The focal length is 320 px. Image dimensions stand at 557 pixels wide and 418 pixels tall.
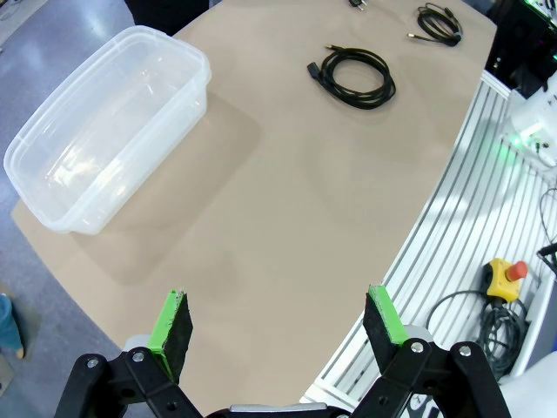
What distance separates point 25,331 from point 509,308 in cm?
196.0

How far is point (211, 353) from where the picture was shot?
0.403 meters

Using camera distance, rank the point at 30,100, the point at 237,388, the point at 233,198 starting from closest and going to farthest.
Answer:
the point at 237,388 < the point at 233,198 < the point at 30,100

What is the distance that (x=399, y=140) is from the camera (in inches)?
20.29

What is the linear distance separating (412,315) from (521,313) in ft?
1.050

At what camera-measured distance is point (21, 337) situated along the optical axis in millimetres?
1152

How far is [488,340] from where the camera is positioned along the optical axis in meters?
0.532

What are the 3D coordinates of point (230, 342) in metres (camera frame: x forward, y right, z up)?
(0.409, -0.066, -0.176)

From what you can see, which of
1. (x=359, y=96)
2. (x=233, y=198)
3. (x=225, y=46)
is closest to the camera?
(x=233, y=198)

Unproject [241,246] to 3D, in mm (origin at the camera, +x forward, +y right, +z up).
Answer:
(450, -52, -45)

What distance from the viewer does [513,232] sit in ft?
2.066

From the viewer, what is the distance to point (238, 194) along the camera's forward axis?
0.473m

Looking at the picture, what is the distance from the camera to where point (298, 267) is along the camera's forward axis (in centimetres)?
44.4

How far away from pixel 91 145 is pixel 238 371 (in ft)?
1.447

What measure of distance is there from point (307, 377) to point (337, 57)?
55.5 centimetres

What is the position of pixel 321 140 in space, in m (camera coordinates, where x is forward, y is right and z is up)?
(0.507, 0.072, 0.122)

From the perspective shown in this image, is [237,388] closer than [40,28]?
Yes

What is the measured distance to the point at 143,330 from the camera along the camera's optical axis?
40.7cm

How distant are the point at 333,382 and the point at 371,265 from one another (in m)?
0.258

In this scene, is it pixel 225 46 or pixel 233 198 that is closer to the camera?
pixel 233 198

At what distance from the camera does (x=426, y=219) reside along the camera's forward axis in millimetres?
630

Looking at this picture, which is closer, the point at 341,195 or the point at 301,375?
the point at 301,375

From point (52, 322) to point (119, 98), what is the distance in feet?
4.225
